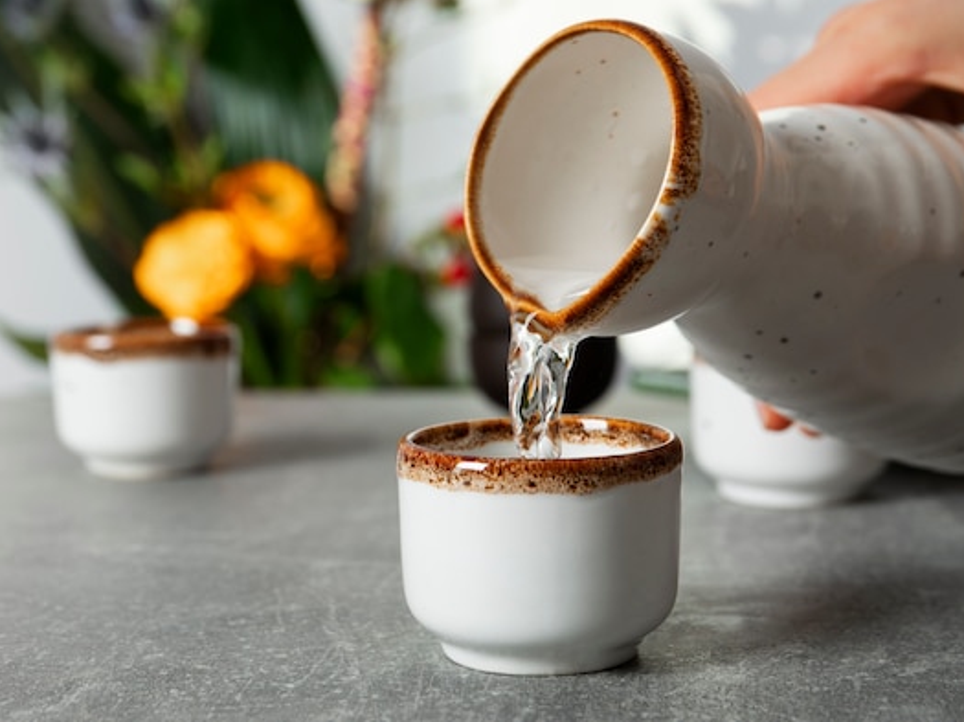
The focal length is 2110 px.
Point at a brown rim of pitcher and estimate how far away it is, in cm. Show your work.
Location: (652, 226)
Edge pixels: (535, 322), (660, 35)
Size in pixels = sqrt((660 - 535)^2 + (322 - 35)^2) = 313 px
True size: about 5.8 cm
Depth = focal length * true size / size in pixels = 2110 * 5.8 / 313 = 39.1 cm
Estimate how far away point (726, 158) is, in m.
0.392
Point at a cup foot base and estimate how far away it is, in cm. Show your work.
Location: (540, 662)
Edge pixels: (450, 660), (636, 656)
Size in pixels = sqrt((636 - 450)^2 + (660 - 656)^2) = 186 px
True size: about 3.6 cm
Depth = focal length * true size / size in pixels = 2110 * 3.6 / 186 = 40.8 cm
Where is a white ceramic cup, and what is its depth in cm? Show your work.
Location: (540, 542)
Edge pixels: (401, 546), (676, 539)
Size in pixels = sqrt((676 - 401)^2 + (546 - 539)^2) = 275 px
True size: about 5.3 cm
Depth = focal length * true size / size in pixels = 2110 * 5.3 / 275 = 40.7 cm
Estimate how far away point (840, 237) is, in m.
0.418
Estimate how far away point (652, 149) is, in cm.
44.5
